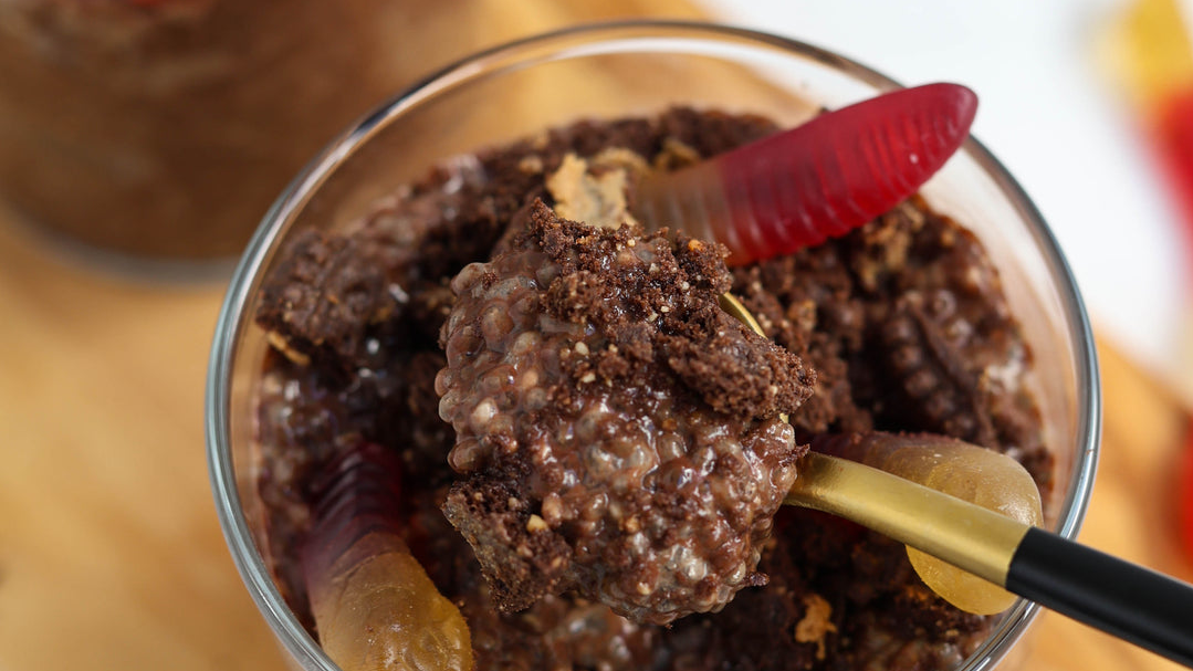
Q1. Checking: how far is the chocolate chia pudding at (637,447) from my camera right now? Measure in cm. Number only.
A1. 19.6

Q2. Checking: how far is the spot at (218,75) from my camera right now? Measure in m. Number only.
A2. 0.279

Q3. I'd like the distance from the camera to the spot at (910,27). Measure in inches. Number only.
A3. 13.1

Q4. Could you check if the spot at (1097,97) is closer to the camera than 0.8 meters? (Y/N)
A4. Y

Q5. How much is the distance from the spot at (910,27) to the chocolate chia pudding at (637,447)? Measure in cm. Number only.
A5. 15.0

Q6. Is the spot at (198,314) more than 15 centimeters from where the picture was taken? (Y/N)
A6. Y

